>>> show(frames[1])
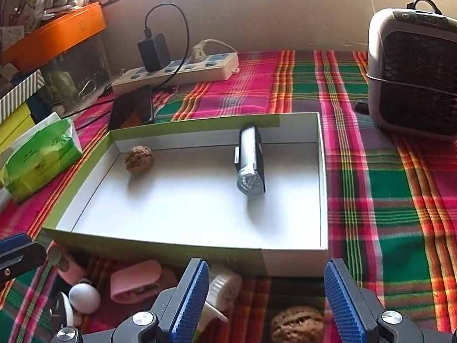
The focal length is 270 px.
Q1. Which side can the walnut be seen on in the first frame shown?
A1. Left

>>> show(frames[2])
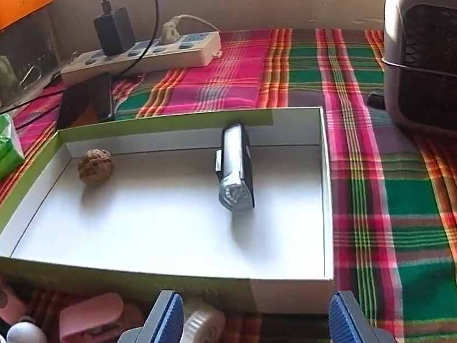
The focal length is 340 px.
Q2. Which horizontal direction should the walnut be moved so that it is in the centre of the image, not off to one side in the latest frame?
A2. Right

